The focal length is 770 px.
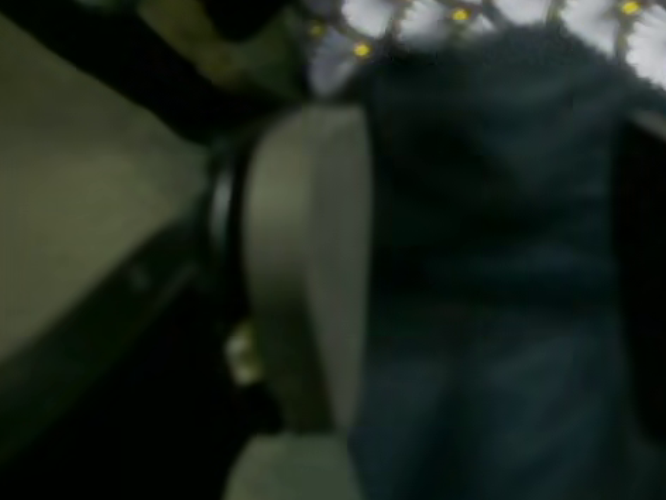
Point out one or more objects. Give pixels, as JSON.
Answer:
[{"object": "dark fabric", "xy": [495, 185]}]

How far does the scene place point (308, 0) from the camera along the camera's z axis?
0.292m

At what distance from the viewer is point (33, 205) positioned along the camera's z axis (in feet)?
4.536

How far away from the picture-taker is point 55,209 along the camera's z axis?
1.357m

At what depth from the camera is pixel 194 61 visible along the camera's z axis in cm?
114.2

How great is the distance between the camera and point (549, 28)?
0.801ft

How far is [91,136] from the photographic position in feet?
4.430

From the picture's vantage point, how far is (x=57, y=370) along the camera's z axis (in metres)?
0.073
